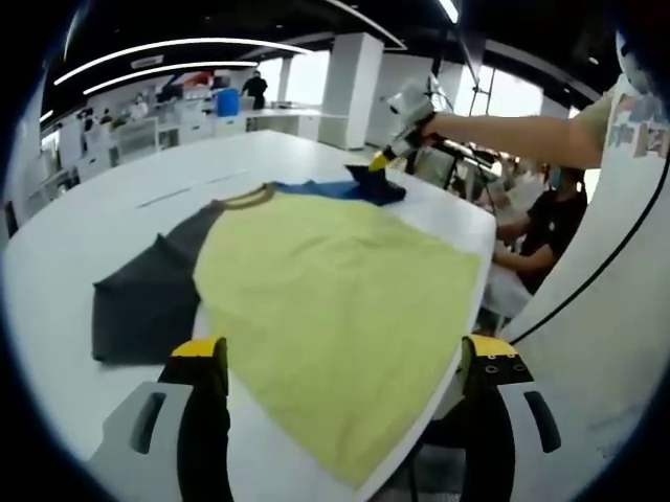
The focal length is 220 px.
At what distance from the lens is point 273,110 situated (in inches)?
116.94

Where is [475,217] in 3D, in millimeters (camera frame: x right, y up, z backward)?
(357, 82, -523)

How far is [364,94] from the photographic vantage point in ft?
11.805

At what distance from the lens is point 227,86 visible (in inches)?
146.40

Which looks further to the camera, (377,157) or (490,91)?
(490,91)

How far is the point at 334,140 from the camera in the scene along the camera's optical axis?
3983mm

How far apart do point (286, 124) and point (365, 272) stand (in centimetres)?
321.0

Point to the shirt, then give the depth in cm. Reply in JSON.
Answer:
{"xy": [335, 314], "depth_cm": 22.3}

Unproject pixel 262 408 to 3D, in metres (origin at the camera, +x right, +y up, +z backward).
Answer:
(-0.065, -0.128, -0.133)

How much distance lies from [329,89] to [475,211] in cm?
434.5

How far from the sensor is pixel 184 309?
184 mm

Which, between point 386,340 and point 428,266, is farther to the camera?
point 428,266

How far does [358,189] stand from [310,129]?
9.667 feet

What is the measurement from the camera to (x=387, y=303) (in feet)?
0.812

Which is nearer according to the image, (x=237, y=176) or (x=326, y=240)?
(x=326, y=240)

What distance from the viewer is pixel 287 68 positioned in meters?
4.442

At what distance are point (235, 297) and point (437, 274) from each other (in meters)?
0.268

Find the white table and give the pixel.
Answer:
(84, 229)

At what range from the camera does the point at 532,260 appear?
0.603 meters
